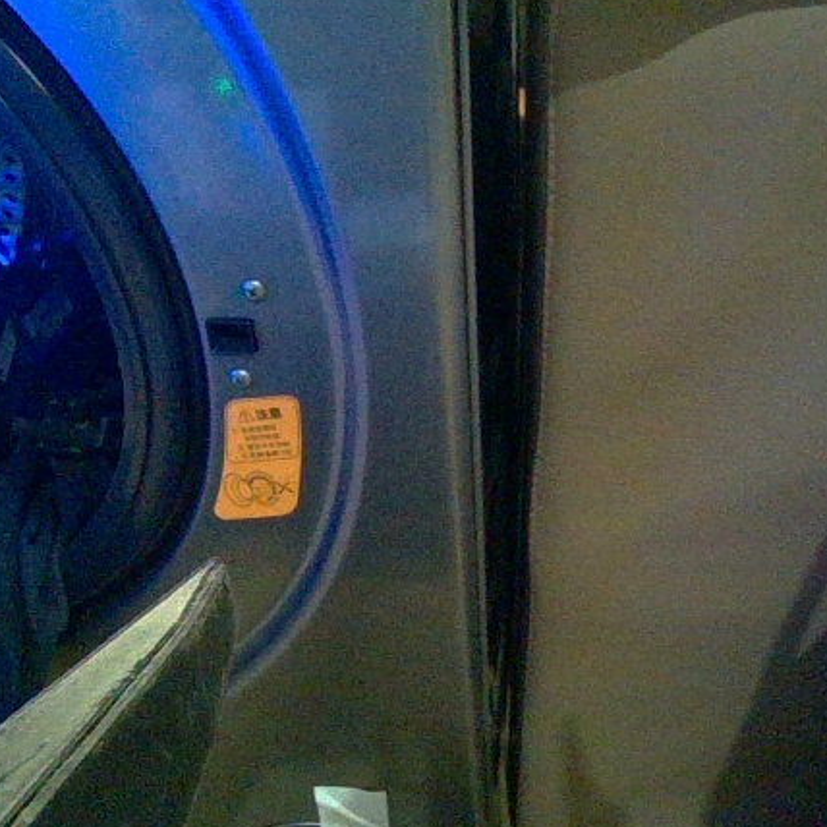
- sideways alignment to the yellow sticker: Left: 9.6cm
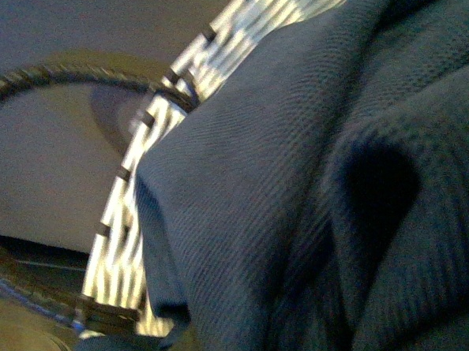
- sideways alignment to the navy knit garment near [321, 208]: Right: 0.6cm
